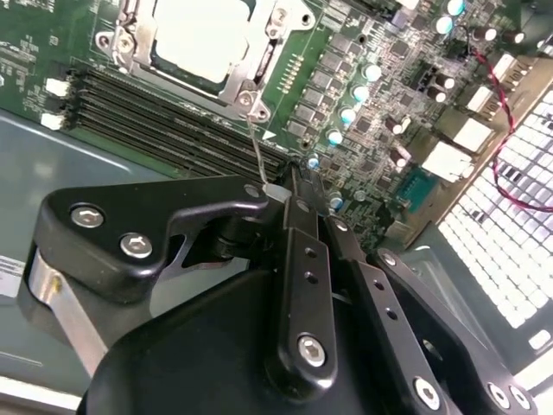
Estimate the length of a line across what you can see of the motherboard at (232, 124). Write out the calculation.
Real size ≈ 24.6 cm
Edges: (43, 124), (488, 124)
Apparent size = 488 − 43 = 445 px
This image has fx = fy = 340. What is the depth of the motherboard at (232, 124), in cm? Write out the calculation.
Depth = focal length × real size / apparent size = 340 × 24.6 / 445 = 18.8 cm
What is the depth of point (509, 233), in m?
0.153
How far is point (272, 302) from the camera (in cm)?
7.9
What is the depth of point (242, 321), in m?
0.073
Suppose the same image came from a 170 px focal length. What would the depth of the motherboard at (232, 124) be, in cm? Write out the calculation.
Depth = focal length × real size / apparent size = 170 × 24.6 / 445 = 9.4 cm
